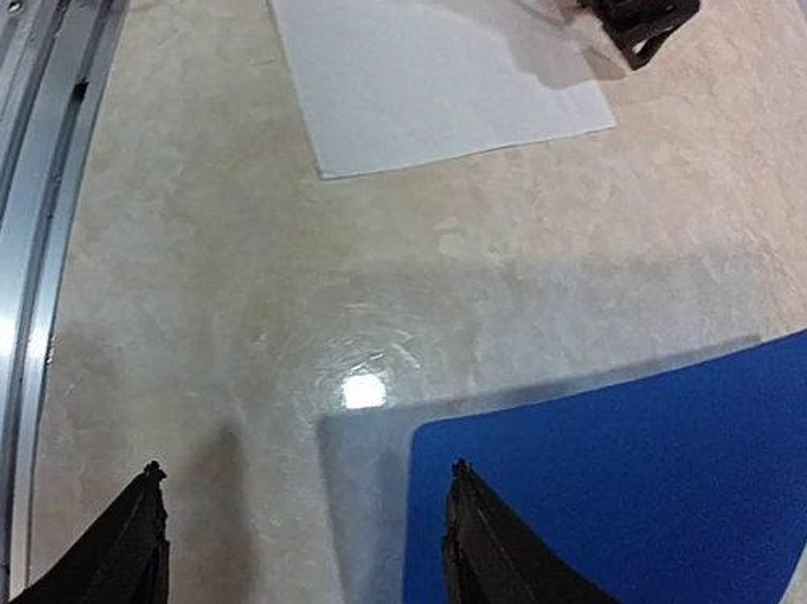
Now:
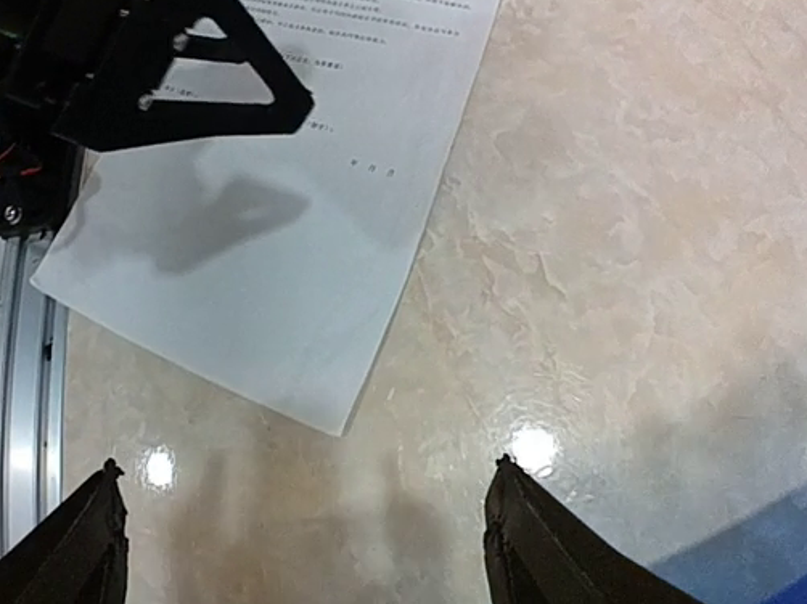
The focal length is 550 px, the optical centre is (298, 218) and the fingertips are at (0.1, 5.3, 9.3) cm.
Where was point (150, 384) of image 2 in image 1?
[195, 130]
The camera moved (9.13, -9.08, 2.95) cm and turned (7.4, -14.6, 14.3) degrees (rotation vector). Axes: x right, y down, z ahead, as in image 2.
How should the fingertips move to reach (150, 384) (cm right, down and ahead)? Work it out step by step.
In image 1: (195, 130)
Lens distortion: small
Without the rotation = (195, 130) rotated by (-7.4, 14.6, -14.3) degrees = (326, 212)
Shift in x = 326 − 150 = 176 px
Pixels from centre = 326 − 298 = 28 px
Depth = (focal length × move right − pixels from centre × move ahead) / shift = (550 × 9.13 − 28 × 2.95) / 176 = (5021.5 − 82.6) / 176 = 4938.9 / 176 = 28.1 cm
Right of the camera ≈ -8.0 cm
Down from the camera ≈ 9.0 cm
Offset = (right, down, depth) − fingertips = (-8.0, 9.0, 28.1) − (0.1, 5.3, 9.3) = (-8.1, 3.7, 18.8) cm
Between the fingers? no
